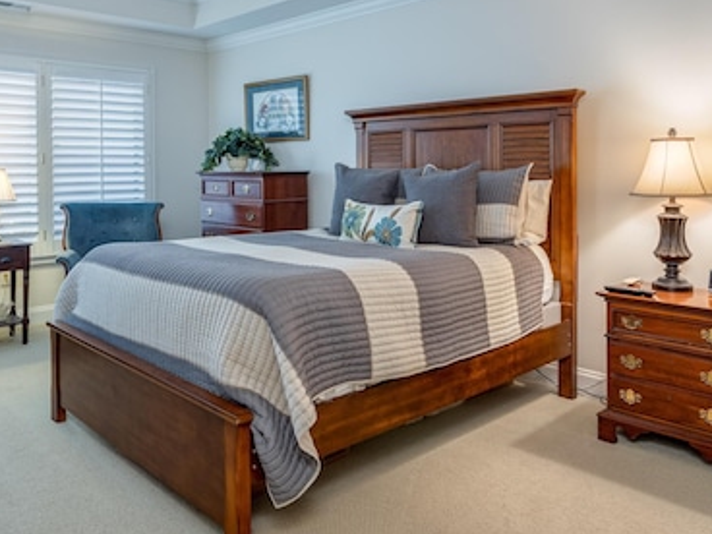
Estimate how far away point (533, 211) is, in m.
3.69
